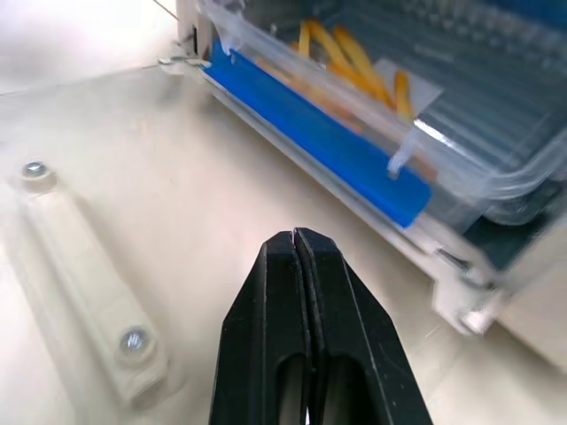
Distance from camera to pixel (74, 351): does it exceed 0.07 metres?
Yes.

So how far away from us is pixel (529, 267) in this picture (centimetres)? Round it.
Approx. 13 centimetres.

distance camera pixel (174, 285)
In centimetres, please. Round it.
Approx. 17 centimetres.

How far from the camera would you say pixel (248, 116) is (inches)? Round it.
Approx. 9 inches.

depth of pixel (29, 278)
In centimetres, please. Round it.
Approx. 16 centimetres.

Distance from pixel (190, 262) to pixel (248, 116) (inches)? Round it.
Approx. 4 inches.

